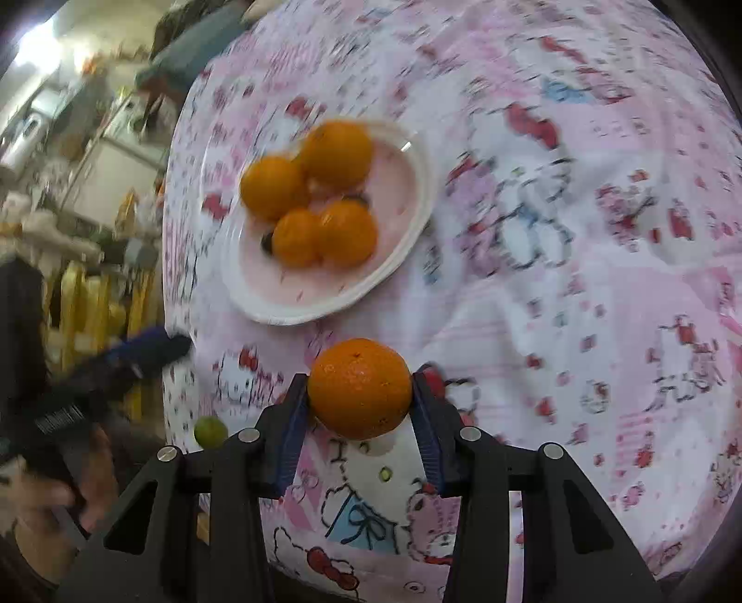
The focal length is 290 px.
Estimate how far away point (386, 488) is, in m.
0.15
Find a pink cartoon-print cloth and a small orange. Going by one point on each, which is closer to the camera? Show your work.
Pink cartoon-print cloth: pixel (565, 296), depth: about 12.9 cm
Small orange: pixel (348, 233), depth: about 17.9 cm
Comparison: 12.9 < 17.9
Closer: pink cartoon-print cloth
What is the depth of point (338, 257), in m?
0.19
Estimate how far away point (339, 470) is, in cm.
16.7
